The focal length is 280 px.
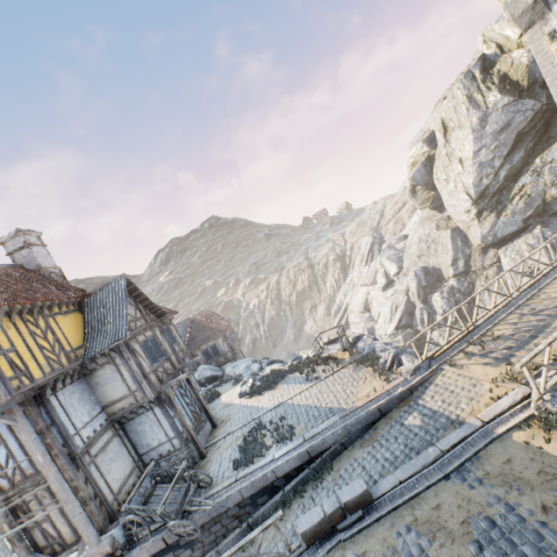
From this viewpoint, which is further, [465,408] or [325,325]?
[325,325]

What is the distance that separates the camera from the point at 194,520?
10208mm

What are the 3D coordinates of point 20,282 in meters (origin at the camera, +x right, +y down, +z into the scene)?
(-11.56, 0.21, 12.62)

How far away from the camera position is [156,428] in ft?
44.7

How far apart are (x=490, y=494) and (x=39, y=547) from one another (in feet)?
49.9

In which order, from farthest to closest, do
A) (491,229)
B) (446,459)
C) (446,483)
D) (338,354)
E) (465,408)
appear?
1. (491,229)
2. (338,354)
3. (465,408)
4. (446,459)
5. (446,483)

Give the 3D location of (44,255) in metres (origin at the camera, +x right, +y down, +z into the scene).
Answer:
(-12.96, -1.24, 15.59)

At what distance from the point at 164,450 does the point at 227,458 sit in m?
3.39

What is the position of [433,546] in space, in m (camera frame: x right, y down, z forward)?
(3.22, 5.57, 5.79)

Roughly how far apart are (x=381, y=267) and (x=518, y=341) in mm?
30533

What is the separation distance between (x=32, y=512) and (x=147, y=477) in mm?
4123

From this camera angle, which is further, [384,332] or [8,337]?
[384,332]

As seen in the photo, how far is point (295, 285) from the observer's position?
6430 cm

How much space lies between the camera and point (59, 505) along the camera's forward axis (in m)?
9.70

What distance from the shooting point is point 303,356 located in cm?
1939

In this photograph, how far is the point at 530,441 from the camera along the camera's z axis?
6.76m

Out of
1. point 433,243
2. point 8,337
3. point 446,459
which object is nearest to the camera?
point 446,459

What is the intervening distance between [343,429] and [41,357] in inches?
461

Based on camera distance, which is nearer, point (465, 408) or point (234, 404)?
point (465, 408)

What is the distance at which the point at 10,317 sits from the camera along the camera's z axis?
10.2m

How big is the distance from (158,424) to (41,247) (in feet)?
38.3

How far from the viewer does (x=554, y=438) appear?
6554mm

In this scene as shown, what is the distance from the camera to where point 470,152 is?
2338 cm
